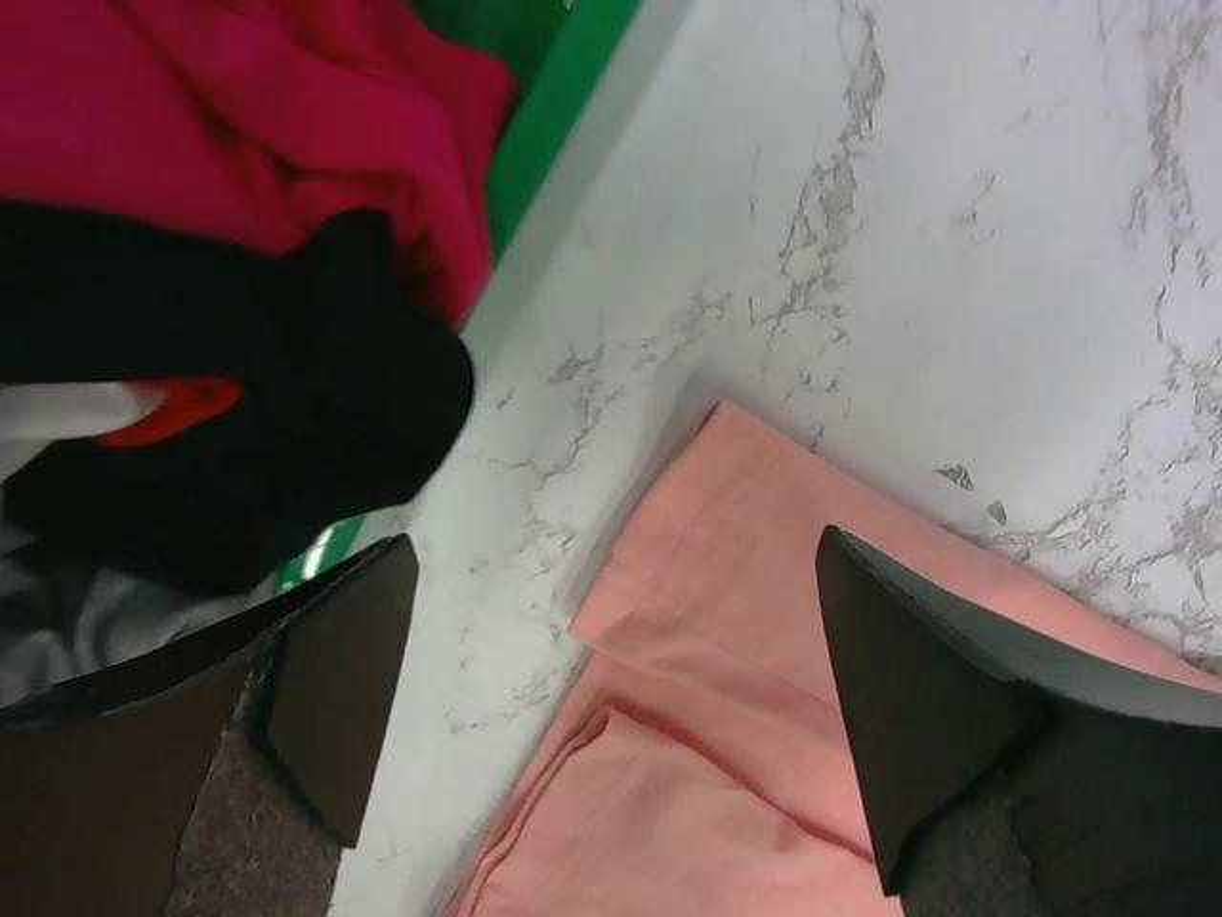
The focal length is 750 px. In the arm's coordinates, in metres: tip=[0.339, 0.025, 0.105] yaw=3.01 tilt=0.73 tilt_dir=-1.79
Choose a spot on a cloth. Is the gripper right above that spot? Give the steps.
Cloth: at (239, 123)
Going straight down, the gripper lands at: (595, 478)
Offset right in the image ≈ -0.063 m
Offset up in the image ≈ 0.079 m
Image right, in the arm's axes = (cos(yaw), sin(yaw)) = (cos(3.01), sin(3.01)) = (-0.991, 0.131)
Image up, in the arm's axes = (-sin(yaw), cos(yaw)) = (-0.131, -0.991)
Move = offset right · image right + offset up · image up = -0.063 · (-0.991, 0.131) + 0.079 · (-0.131, -0.991) = (0.052, -0.087) m
Goal = tip + move = (0.339, 0.025) + (0.052, -0.087) = (0.391, -0.062) m
Distance to move = √(0.052² + (-0.087)²) = 0.101 m
Lined up (within 0.02 m)? 0.101 ≥ 0.02, so no
